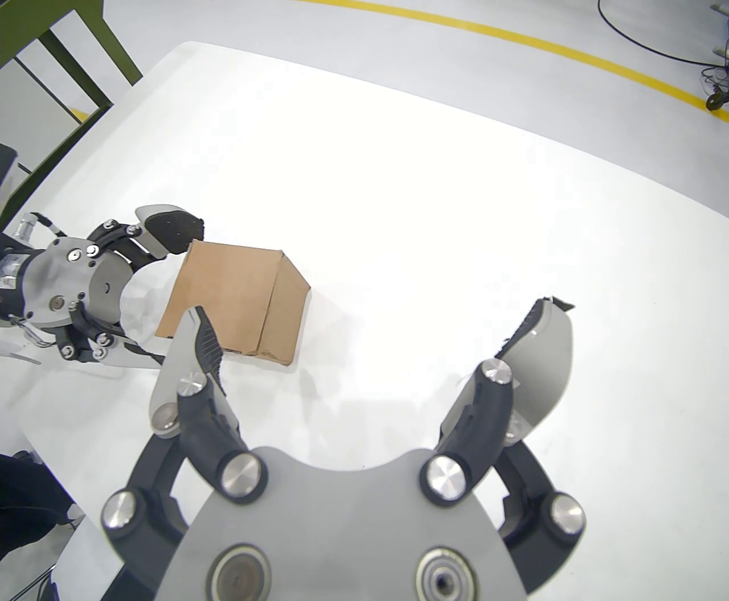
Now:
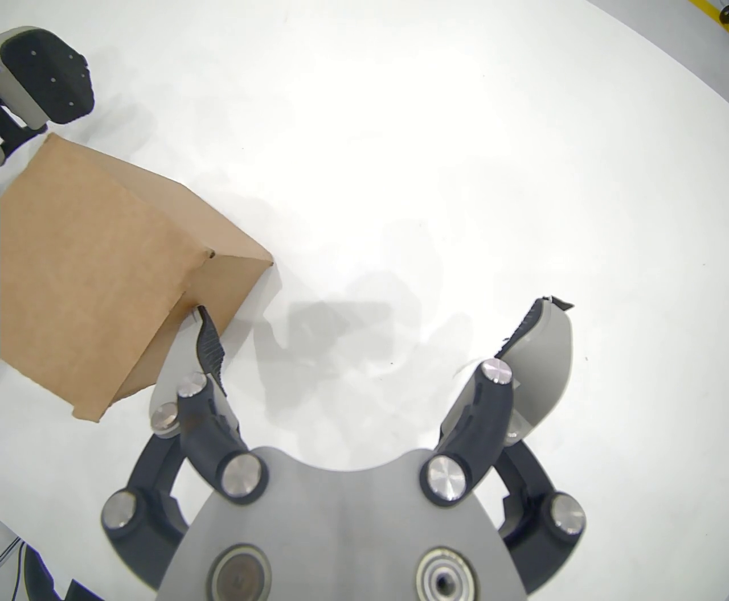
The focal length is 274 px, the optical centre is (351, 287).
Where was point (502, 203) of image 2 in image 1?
[483, 263]
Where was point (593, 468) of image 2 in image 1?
[586, 471]
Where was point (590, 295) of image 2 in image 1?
hidden
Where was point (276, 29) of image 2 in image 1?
[338, 167]
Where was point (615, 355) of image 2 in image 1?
[588, 372]
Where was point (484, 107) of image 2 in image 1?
[467, 205]
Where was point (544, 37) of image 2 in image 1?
[507, 160]
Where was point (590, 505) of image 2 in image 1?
[590, 509]
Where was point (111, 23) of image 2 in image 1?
[237, 160]
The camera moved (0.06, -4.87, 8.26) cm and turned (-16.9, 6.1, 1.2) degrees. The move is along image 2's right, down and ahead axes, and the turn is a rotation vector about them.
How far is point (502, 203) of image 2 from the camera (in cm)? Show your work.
In image 1: (483, 263)
Lens distortion: small
With the camera's turn undone = (483, 263) rotated by (16.9, -6.1, -1.2) degrees = (455, 177)
Shift in x = 455 − 502 = -47 px
Pixels from centre = 455 − 351 = 104 px
Depth = (focal length × move right − pixels from centre × move ahead) ÷ shift = (274 × 0.06 − 104 × 8.26) ÷ (-47) = (16.44 − 859.04) ÷ (-47) = -842.6 ÷ (-47) = 17.9 cm
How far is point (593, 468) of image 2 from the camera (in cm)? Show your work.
In image 1: (586, 471)
Lens distortion: too large to triangulate
Estimated depth ≈ 17.4 cm
